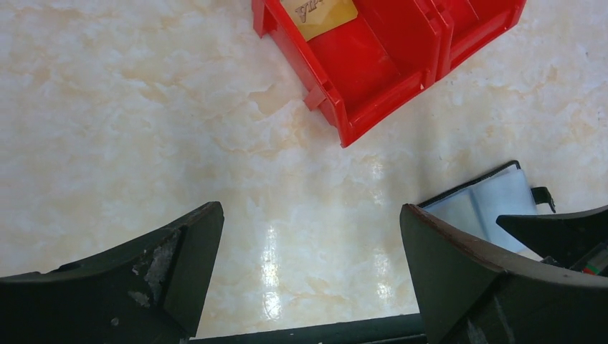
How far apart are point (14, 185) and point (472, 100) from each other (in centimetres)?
48.0

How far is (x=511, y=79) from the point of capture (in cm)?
36.9

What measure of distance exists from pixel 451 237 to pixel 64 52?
361mm

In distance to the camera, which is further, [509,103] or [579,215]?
[509,103]

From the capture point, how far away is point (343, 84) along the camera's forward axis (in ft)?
1.090

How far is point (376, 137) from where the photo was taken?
341 millimetres

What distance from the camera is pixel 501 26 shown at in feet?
1.062

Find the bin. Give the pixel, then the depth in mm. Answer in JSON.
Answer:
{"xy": [373, 79], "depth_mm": 338}

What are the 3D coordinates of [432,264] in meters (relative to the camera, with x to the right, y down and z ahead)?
(0.043, 0.033, 0.108)

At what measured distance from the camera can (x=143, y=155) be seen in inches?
11.89

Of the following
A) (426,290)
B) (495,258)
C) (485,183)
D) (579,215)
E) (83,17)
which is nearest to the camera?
(495,258)

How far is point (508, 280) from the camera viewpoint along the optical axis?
0.067m

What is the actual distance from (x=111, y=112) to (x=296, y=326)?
287 millimetres

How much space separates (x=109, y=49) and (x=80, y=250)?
196mm

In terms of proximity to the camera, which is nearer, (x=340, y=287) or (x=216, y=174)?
(x=216, y=174)

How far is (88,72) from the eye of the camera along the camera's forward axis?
292 mm

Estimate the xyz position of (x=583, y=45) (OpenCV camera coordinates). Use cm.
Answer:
(34.6, -15.9, 38.6)

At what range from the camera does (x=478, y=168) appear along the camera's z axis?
0.363 meters

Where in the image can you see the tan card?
(318,13)
